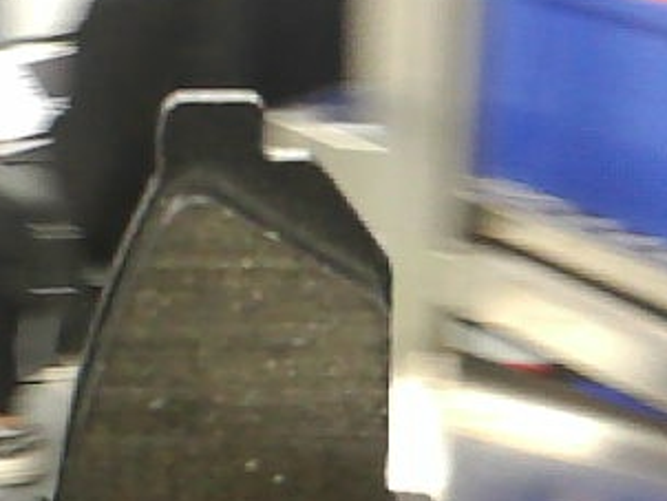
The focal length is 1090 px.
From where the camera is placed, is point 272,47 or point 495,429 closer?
point 495,429

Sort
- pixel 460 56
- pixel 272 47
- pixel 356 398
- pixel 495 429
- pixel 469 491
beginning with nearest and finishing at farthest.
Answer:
pixel 356 398 < pixel 469 491 < pixel 495 429 < pixel 460 56 < pixel 272 47

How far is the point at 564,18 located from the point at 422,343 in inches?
10.26

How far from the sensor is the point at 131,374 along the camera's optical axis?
4.46 inches

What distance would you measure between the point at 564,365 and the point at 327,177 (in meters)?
0.676

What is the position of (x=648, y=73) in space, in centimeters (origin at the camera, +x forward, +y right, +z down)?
(75.5, 20.4, -11.5)

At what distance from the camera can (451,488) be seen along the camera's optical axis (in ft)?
2.053

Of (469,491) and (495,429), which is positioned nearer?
(469,491)

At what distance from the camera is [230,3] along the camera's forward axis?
1.307 m

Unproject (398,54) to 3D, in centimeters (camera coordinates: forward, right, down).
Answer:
(76.5, 4.3, -13.4)

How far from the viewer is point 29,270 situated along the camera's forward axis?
1.650 metres

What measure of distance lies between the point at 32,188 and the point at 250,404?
4.922ft

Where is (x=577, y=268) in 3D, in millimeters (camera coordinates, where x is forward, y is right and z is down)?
(781, 167, 13)

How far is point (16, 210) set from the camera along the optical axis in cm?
157.0

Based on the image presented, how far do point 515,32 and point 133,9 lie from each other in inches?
24.04

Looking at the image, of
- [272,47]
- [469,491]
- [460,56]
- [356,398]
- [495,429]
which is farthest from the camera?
[272,47]

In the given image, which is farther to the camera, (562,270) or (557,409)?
(562,270)

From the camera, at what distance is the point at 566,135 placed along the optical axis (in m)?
0.850

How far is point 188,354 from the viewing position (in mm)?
114

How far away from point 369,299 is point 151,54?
4.152 ft

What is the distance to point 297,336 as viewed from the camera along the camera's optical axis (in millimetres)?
114

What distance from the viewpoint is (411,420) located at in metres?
0.686

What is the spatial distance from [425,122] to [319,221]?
0.666m
